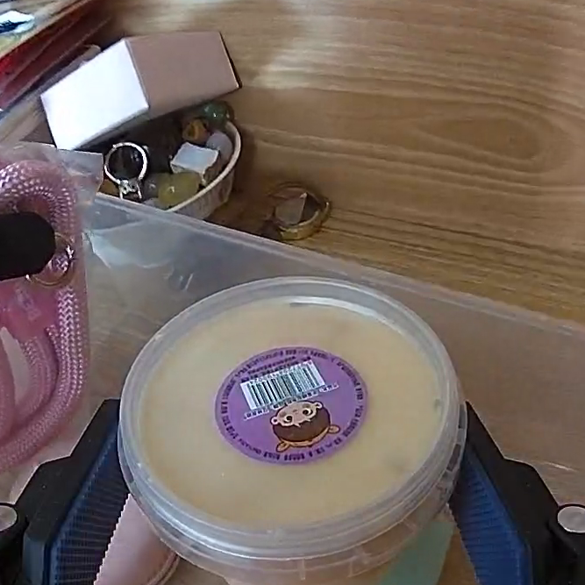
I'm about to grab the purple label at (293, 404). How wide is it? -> roughly 2.9 cm
